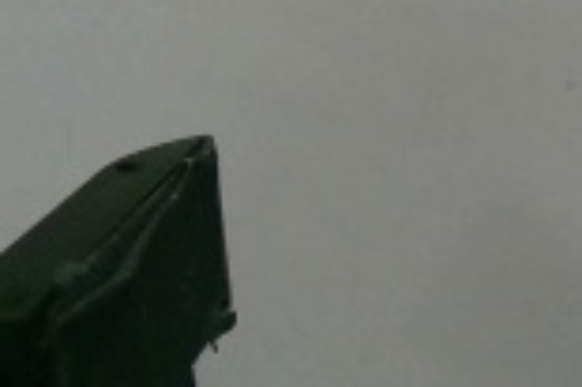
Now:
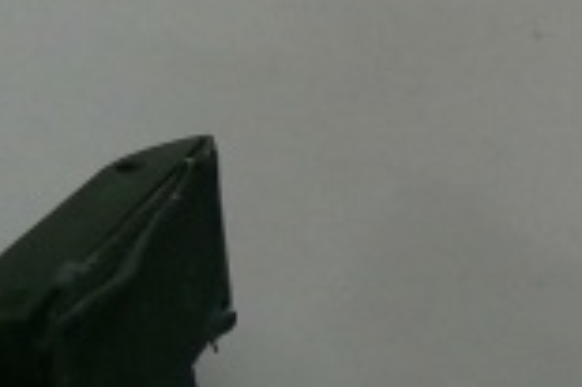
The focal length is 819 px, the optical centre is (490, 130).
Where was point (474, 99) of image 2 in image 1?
[496, 124]
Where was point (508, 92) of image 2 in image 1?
[528, 118]
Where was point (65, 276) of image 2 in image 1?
on the gripper
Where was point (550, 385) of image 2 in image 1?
out of view
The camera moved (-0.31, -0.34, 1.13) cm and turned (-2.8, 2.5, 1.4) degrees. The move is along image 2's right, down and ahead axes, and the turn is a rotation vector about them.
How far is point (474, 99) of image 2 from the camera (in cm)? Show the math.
In image 1: (496, 124)
Lens distortion: small
Without the rotation = (496, 124) rotated by (2.8, -2.5, -1.4) degrees = (460, 84)
Parallax in y = 84 - 99 = -15 px
Pixels from centre = 84 - 130 = -46 px
Depth = (focal length · move down - pixels from centre · move ahead) / parallax = (819 · (-0.34) - (-46) · 1.13) / (-15) = (-278.46 - (-51.98)) / (-15) = -226.48 / (-15) = 15.1 cm
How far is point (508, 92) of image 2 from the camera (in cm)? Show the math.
In image 1: (528, 118)
Lens distortion: small
Without the rotation = (528, 118) rotated by (2.8, -2.5, -1.4) degrees = (491, 77)
Parallax in x = 491 - 508 = -17 px
Pixels from centre = 491 - 490 = 1 px
Depth = (focal length · move right - pixels from centre · move ahead) / parallax = (819 · (-0.31) - 1 · 1.13) / (-17) = (-253.89 - 1.13) / (-17) = -255.02 / (-17) = 15.0 cm
